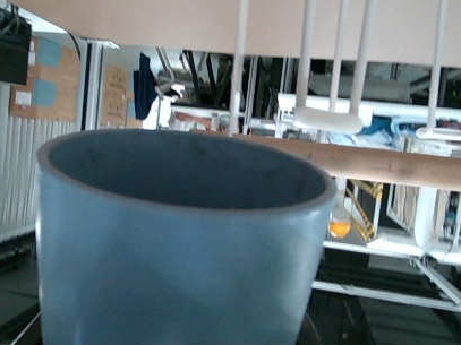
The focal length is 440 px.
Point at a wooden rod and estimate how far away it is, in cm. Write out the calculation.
Location: (425, 167)
Edges: (396, 183), (399, 152)
Size in the image = sqrt((399 - 396)^2 + (183 - 152)^2) = 31 px
Real size ≈ 1.3 cm
Distance from the camera = focal length * real size / size in the image = 440 * 1.3 / 31 = 18.5 cm
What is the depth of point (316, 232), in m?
0.110
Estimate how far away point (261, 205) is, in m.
0.158
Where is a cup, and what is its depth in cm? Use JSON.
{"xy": [177, 276], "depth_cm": 9.8}
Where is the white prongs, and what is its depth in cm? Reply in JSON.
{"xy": [329, 117], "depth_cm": 23.3}
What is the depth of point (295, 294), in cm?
11.5
